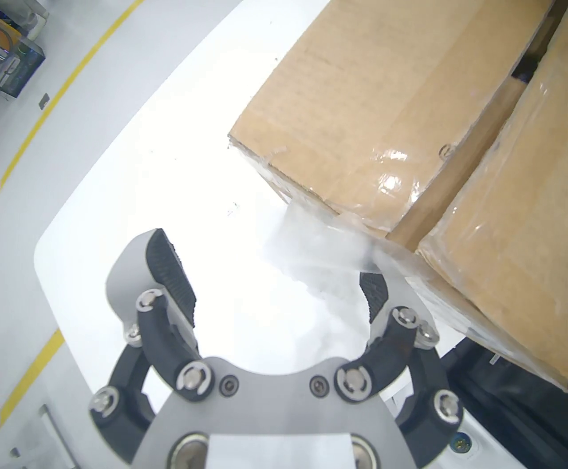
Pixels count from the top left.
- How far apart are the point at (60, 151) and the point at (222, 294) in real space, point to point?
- Approximately 187.2 centimeters.
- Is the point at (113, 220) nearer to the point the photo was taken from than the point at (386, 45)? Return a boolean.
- false
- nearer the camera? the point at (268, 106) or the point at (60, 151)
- the point at (268, 106)
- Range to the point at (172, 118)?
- 35.6 centimeters from the camera.
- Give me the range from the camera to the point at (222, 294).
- Roughly 30.3 centimeters.
